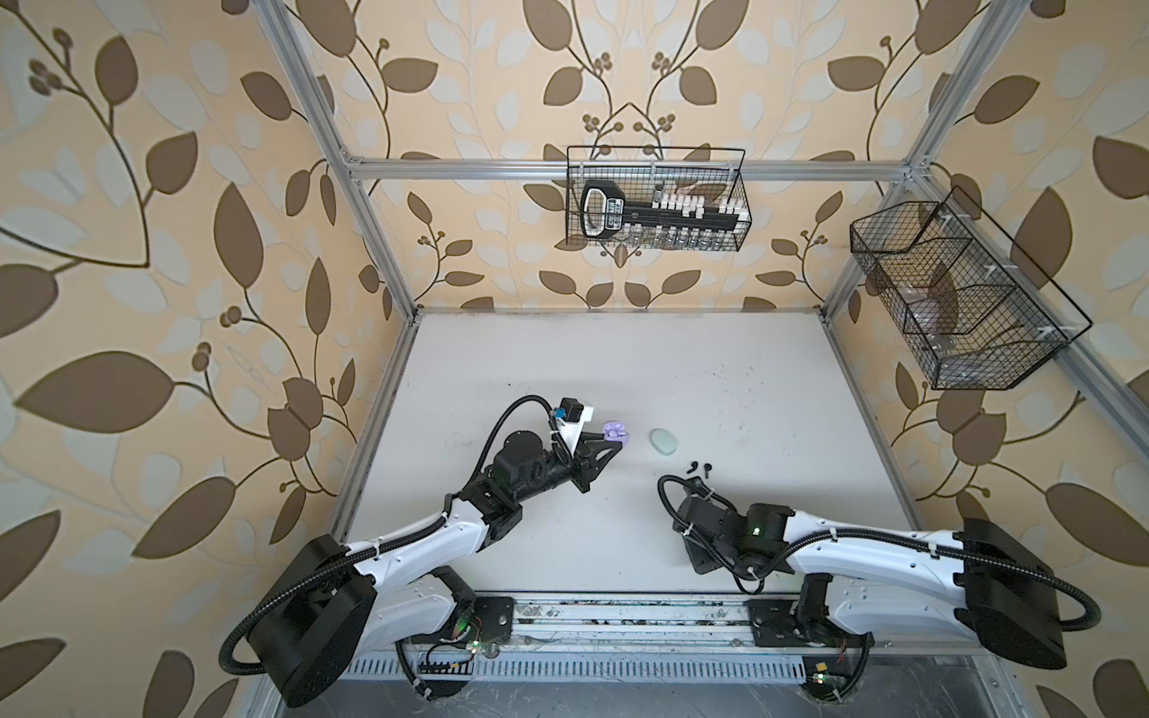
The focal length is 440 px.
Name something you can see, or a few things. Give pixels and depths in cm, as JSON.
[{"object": "black tool in basket", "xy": [605, 210], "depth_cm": 84.8}]
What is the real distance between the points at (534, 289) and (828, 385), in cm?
78.8
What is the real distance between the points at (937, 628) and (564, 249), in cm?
95.7
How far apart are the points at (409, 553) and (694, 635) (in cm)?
51.2
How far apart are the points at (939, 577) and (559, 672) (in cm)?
56.4
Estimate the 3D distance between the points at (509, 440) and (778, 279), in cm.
88.5
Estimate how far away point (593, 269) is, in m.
1.158
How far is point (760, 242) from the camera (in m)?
1.086
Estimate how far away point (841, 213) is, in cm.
102.3
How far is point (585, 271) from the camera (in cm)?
115.6
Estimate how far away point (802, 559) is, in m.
0.533
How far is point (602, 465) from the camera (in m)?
0.742
